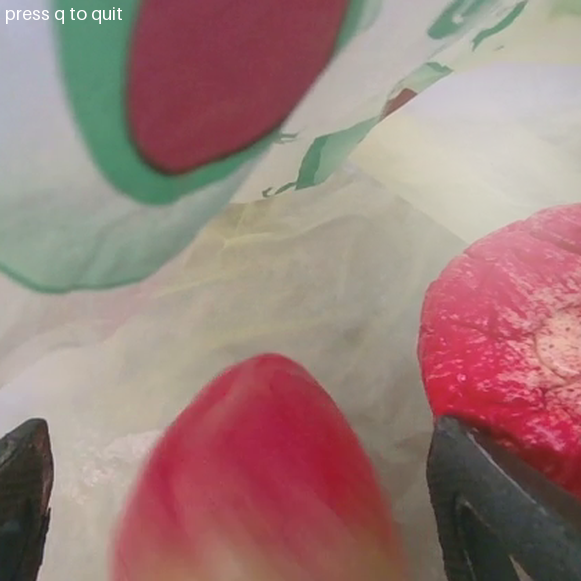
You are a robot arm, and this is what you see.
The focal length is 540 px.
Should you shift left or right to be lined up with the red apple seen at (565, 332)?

right

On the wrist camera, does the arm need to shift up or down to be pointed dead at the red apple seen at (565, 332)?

up

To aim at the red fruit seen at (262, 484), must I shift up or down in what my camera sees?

down

